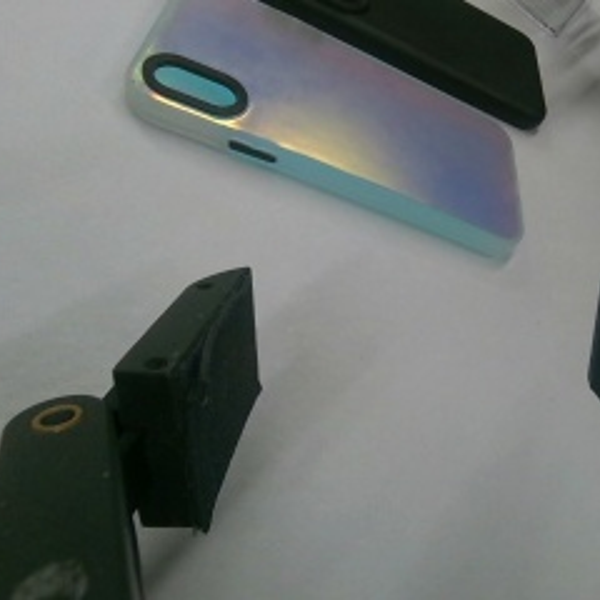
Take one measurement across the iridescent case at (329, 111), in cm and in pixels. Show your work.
Real size: about 14.4 cm
Endpoints: (148, 39), (515, 186)
Size in the image = sqrt((515 - 148)^2 + (186 - 39)^2) = 395 px
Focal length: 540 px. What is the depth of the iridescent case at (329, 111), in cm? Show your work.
Depth = focal length * real size / size in the image = 540 * 14.4 / 395 = 19.7 cm
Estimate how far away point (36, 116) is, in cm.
15.5
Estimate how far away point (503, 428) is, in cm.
17.1
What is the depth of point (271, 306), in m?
0.157
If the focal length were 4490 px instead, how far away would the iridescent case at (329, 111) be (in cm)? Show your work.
Depth = focal length * real size / size in the image = 4490 * 14.4 / 395 = 163.7 cm
